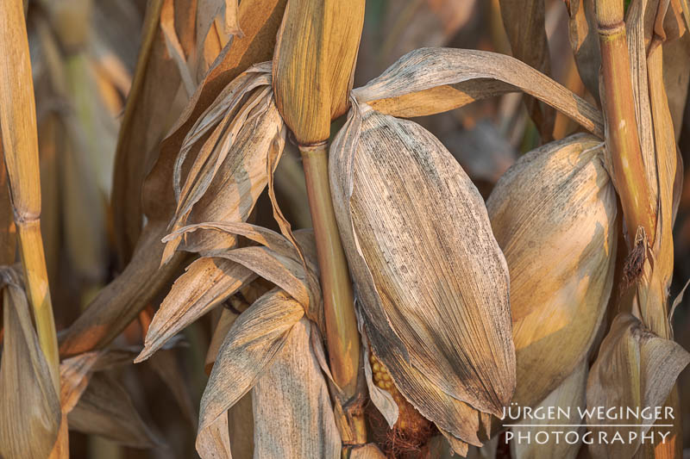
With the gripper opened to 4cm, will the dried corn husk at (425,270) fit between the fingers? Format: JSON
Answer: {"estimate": false}
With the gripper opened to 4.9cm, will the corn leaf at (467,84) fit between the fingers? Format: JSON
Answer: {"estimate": true}
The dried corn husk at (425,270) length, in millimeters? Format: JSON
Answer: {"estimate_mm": 206}
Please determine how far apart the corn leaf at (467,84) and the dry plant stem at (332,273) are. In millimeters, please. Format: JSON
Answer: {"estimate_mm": 145}
